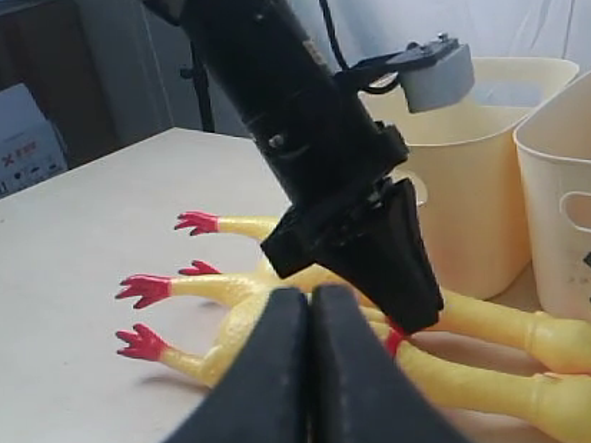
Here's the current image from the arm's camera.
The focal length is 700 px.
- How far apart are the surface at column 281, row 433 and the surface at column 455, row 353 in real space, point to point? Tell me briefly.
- Roughly 0.460 meters.
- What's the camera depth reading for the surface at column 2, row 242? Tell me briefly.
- Looks like 0.853 meters.
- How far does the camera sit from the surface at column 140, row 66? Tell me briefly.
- 1.999 meters from the camera.
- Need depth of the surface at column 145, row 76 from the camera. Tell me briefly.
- 2.009 meters or so.
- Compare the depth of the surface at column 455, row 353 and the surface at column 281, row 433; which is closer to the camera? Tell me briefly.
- That's the surface at column 281, row 433.
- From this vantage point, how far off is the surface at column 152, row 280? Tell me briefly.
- 0.538 meters.
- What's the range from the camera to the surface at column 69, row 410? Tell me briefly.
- Maybe 0.543 meters.
